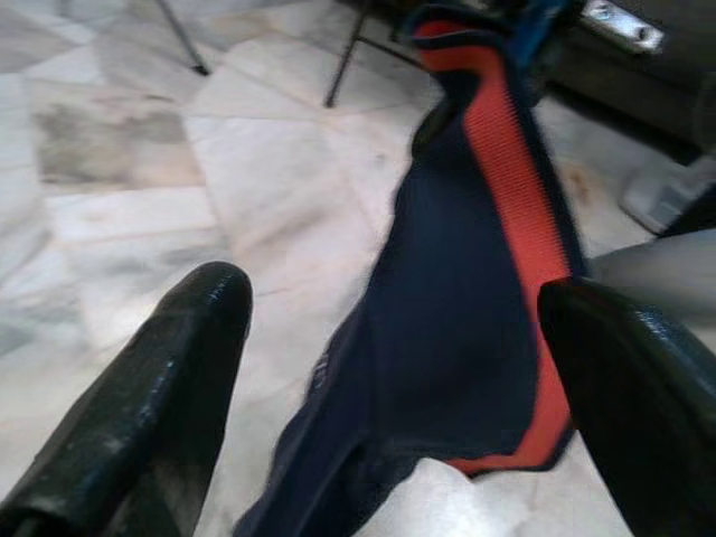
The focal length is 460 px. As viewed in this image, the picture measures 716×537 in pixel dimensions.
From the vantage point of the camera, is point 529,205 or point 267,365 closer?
point 529,205

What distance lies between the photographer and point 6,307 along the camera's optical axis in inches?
31.52

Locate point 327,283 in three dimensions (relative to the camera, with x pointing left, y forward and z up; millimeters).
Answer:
(74, 943, -34)

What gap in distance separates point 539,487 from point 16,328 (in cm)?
97.0

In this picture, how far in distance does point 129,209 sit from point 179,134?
9.43 inches

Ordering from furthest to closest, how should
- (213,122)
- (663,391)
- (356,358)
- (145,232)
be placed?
(213,122) > (145,232) > (356,358) > (663,391)

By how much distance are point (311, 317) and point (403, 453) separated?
752mm

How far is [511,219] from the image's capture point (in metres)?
0.143

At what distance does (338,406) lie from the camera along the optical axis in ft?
0.514

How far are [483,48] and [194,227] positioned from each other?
2.896ft

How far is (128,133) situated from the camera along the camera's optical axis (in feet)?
3.410

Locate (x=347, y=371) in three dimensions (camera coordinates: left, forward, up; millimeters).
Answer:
(6, 163, -38)

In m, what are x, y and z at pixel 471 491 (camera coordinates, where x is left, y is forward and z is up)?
(-0.189, 0.786, -0.392)

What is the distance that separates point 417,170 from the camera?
16.4 cm

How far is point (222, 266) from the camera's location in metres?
0.094

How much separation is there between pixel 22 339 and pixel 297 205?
573 millimetres

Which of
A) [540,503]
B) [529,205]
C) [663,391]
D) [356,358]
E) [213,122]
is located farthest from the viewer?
[213,122]

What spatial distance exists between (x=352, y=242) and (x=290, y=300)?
20.0 cm

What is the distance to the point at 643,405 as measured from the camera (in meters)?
0.067

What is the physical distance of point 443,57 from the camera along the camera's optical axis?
6.84 inches

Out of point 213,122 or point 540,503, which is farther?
point 213,122

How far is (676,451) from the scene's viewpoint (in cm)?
6.1

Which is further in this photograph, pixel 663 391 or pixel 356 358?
pixel 356 358
